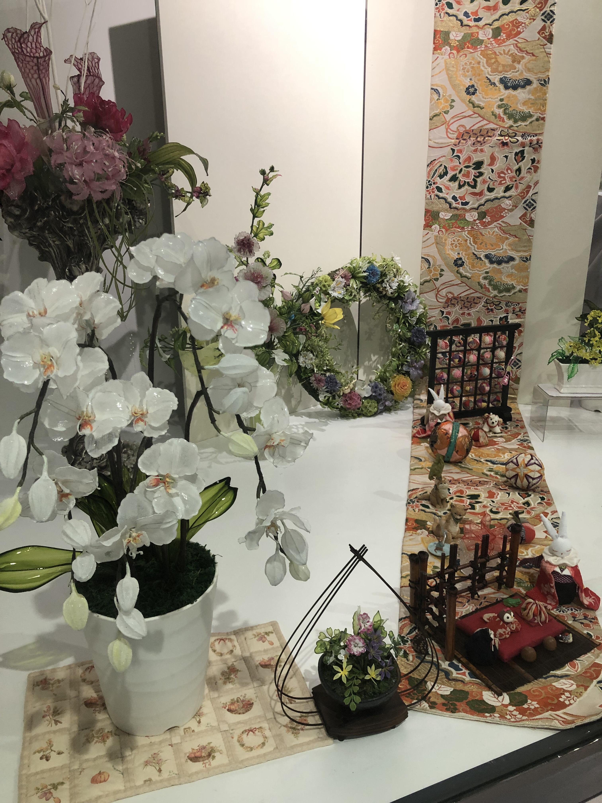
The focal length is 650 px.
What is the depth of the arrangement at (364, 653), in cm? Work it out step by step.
Edge pixels: (358, 607), (358, 708)
Actual size ≈ 13.0 cm
Apparent size = 708 - 607 = 101 px
Distance = focal length * actual size / apparent size = 650 * 13.0 / 101 = 83.7 cm
